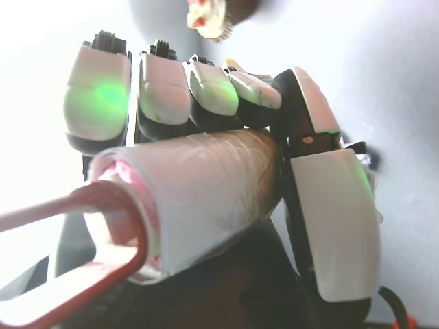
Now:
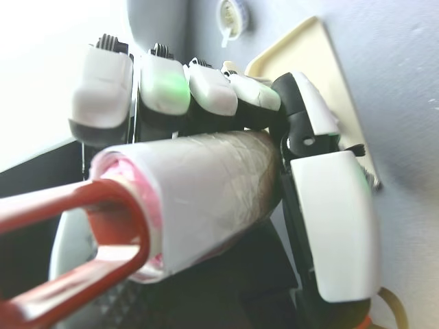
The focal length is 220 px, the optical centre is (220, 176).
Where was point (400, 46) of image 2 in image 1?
[331, 97]
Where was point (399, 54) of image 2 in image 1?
[333, 101]
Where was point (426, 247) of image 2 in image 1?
[413, 231]
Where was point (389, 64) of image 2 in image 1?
[330, 107]
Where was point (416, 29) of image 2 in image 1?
[336, 86]
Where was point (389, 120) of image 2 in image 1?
[344, 142]
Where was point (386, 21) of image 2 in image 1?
[319, 85]
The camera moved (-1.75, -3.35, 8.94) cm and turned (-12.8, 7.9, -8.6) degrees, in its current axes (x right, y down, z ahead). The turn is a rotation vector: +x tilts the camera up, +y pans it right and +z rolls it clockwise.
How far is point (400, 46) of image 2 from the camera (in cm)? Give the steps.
In image 1: (331, 97)
Lens distortion: too large to triangulate
Depth ≈ 14.2 cm
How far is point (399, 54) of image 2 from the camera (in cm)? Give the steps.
In image 1: (333, 101)
Lens distortion: too large to triangulate
Depth ≈ 14.5 cm
